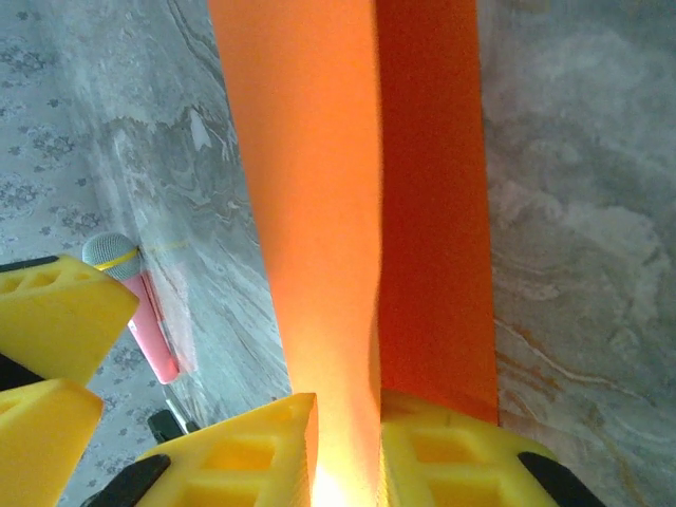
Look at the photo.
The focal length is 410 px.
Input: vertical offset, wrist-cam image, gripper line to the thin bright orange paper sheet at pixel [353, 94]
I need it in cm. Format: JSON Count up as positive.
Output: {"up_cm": 6.5}
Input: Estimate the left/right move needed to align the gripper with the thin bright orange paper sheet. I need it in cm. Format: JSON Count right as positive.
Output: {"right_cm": 0.2}
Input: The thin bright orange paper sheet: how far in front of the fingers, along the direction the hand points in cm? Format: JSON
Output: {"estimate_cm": 2.8}
